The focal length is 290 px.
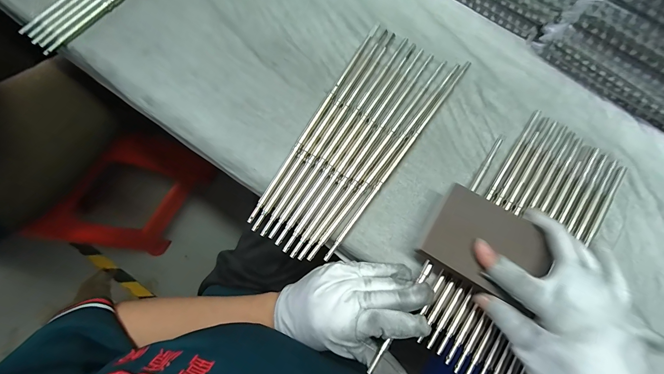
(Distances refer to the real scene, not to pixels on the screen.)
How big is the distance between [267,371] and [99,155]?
636mm

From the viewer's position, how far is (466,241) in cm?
24.2

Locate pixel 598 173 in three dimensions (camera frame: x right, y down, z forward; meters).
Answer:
(0.273, -0.014, 0.297)

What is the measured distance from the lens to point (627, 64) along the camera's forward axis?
27.8cm

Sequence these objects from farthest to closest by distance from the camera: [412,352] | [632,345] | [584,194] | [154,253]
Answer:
[154,253] > [412,352] > [584,194] > [632,345]

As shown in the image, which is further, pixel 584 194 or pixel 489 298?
pixel 584 194

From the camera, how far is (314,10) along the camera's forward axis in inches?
13.50

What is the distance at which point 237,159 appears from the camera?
0.30m

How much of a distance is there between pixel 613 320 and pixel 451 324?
11.2cm

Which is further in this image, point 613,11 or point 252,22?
point 252,22

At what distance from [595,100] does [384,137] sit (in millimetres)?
240

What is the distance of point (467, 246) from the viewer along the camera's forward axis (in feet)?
0.79

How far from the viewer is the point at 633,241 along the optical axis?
0.937 feet

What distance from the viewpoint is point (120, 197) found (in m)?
0.97

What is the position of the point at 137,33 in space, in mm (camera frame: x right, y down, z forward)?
(-220, -173, 328)

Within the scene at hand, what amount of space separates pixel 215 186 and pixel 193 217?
13.6cm

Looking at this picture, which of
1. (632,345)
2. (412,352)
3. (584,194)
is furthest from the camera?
(412,352)

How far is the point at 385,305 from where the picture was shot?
24.2 centimetres

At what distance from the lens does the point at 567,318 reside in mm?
191

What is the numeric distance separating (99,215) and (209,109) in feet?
2.99

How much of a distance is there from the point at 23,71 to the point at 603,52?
856 millimetres

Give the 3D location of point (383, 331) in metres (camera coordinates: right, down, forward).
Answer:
(0.040, 0.114, 0.230)

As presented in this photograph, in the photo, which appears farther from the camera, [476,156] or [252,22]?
[252,22]
